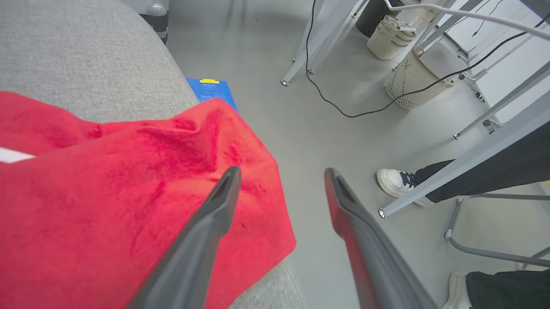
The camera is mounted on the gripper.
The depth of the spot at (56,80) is 17.5 cm.
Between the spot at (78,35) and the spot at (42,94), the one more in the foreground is the spot at (42,94).
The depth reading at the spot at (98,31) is 23.8 cm.
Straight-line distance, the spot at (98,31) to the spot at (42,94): 12.3 cm.
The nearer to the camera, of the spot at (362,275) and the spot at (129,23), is the spot at (362,275).
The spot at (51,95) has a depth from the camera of 16.6 cm.
